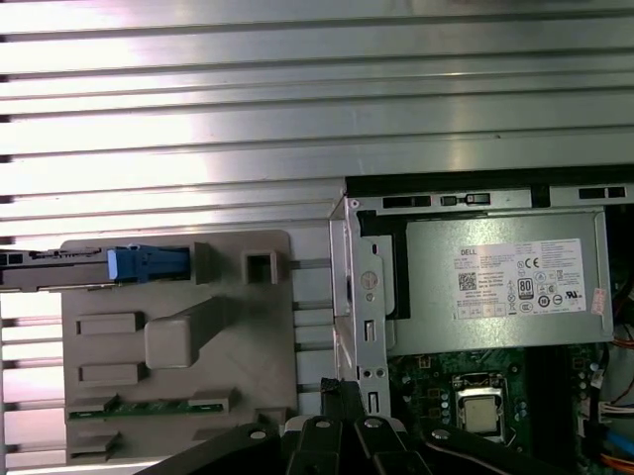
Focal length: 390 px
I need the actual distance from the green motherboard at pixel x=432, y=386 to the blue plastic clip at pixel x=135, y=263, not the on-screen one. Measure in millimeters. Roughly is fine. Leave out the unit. 276
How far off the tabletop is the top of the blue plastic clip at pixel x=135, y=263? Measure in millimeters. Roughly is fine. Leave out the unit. 164
